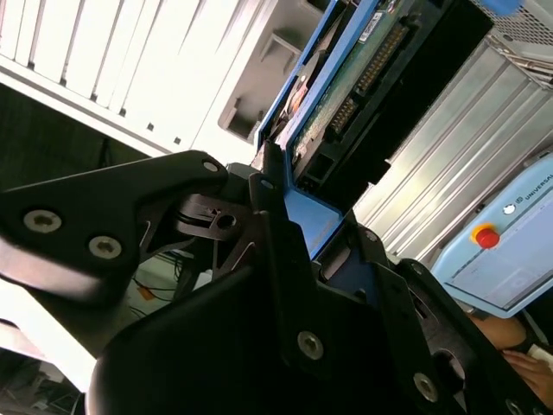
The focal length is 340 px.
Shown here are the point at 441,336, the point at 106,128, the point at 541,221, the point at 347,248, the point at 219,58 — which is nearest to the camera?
the point at 441,336

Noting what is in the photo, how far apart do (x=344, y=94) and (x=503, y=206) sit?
0.465 metres

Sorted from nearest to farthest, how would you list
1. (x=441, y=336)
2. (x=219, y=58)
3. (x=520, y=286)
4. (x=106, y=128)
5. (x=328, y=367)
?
1. (x=328, y=367)
2. (x=441, y=336)
3. (x=219, y=58)
4. (x=106, y=128)
5. (x=520, y=286)

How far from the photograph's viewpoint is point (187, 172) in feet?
0.341

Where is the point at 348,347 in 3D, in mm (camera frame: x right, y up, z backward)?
(17, -33, -79)

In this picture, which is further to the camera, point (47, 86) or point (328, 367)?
point (47, 86)

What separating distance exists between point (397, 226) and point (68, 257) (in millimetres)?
540

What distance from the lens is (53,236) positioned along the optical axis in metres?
0.068

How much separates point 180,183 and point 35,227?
0.039 metres

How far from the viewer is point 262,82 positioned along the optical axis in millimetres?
429

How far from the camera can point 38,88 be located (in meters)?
0.442

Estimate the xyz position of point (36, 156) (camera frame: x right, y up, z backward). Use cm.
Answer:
(-96.6, 19.7, -136.9)

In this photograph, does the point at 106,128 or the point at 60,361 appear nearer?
the point at 60,361

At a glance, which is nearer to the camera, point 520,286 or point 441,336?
point 441,336

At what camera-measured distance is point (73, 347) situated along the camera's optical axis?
65mm

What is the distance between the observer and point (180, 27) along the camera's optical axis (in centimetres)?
40.5

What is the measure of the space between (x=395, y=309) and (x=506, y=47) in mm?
405

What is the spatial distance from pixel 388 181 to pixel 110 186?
0.472 meters

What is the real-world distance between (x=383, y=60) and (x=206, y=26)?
1.154ft

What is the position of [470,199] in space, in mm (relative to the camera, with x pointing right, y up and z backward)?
(300, 8, -523)

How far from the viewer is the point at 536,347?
0.785 m

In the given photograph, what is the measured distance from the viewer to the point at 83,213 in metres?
0.075

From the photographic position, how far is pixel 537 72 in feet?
1.258
